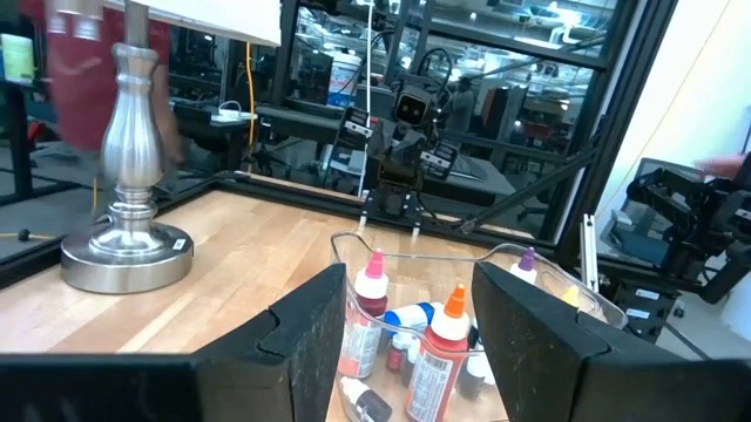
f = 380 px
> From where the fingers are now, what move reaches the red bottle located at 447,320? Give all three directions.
right: 41 millimetres, down: 114 millimetres and forward: 143 millimetres
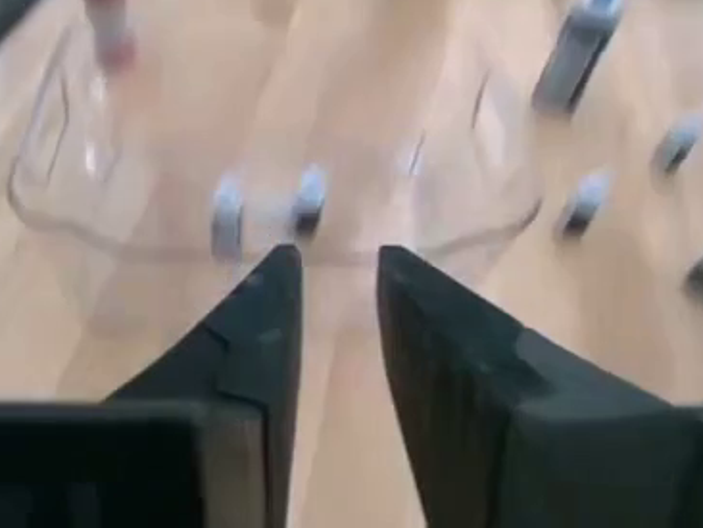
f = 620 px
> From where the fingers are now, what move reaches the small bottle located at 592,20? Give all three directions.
right: 217 millimetres, up: 7 millimetres and forward: 353 millimetres
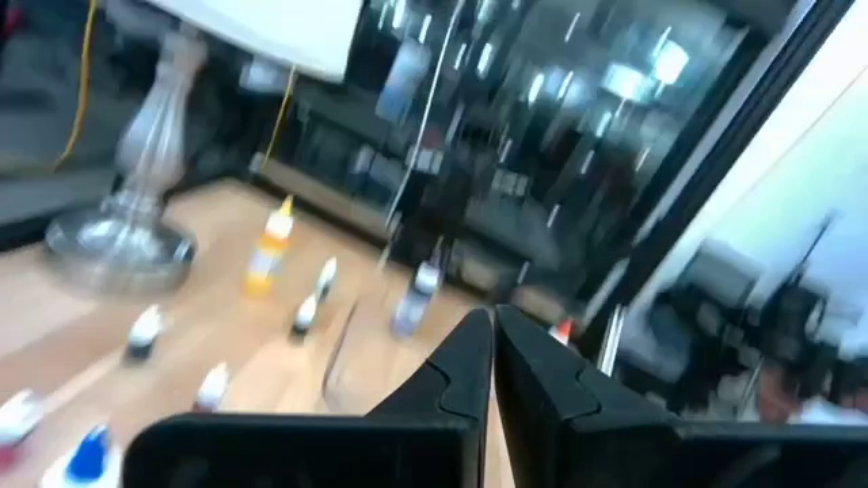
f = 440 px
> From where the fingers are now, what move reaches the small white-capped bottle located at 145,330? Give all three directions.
left: 272 millimetres, down: 145 millimetres and forward: 244 millimetres
